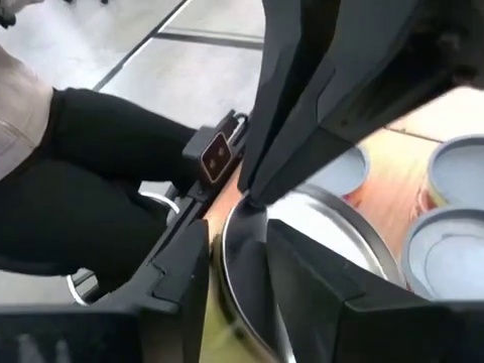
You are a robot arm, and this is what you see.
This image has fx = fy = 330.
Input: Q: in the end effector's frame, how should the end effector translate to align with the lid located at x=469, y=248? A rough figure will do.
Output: Right by 11 cm, down by 3 cm
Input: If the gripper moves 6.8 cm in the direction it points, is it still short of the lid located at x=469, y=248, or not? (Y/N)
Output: N
